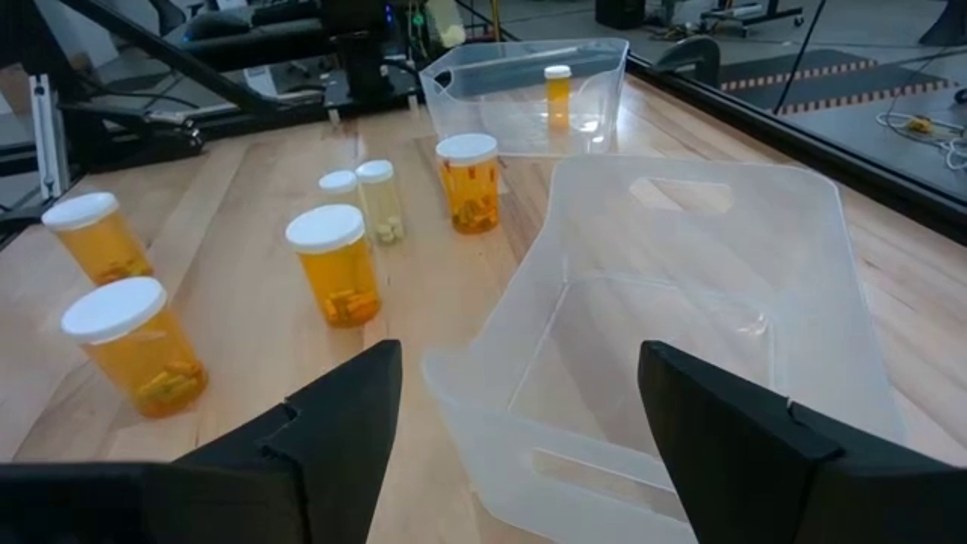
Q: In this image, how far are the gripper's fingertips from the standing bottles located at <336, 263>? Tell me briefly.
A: Distance is 19.5 centimeters.
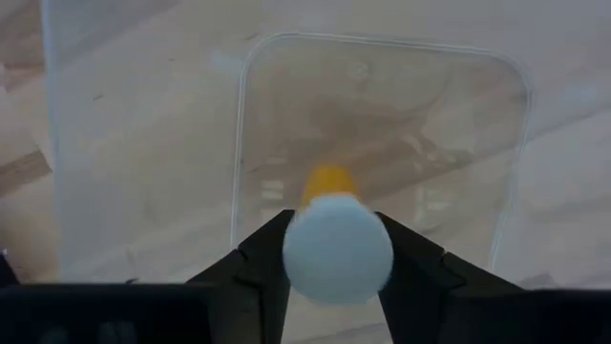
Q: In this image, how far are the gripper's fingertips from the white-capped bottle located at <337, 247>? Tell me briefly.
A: Distance is 3.5 centimeters.
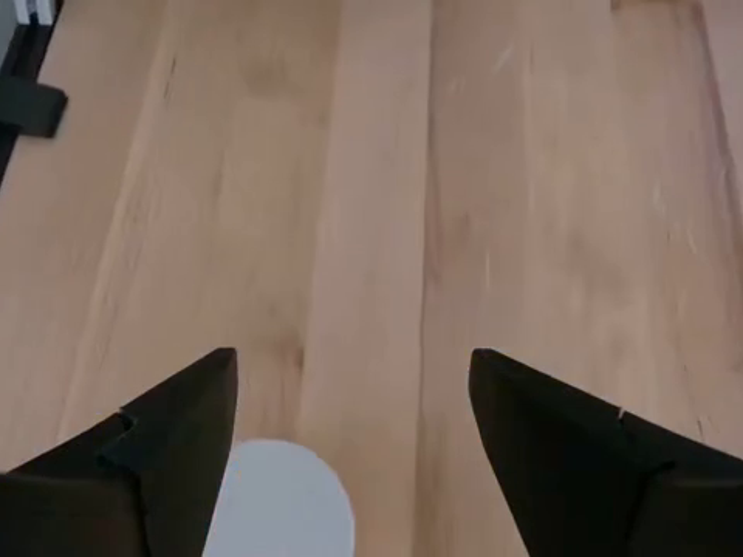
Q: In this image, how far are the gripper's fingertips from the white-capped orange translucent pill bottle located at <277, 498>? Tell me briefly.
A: Distance is 4.4 centimeters.
